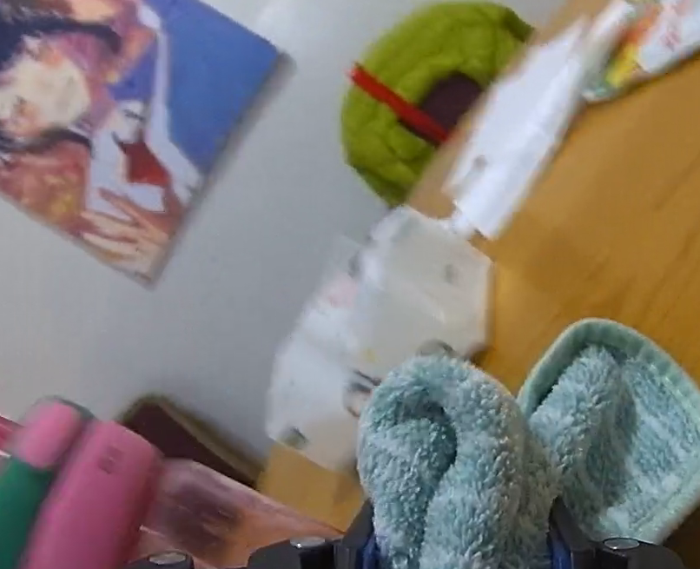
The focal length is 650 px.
Let me know the depth of point <17, 26>. No need to be exact.

Approximately 1.48 m

Which sits closer to the camera, the bottle at <65, 492> or point <525, 251>, in this frame?

The bottle at <65, 492>

Which lies at the greater depth: the cloth at <457, 449> or point <193, 285>?

Point <193, 285>

Checking: how far is point <29, 531> from my camera right now? No need to be exact.

Approximately 0.12 m

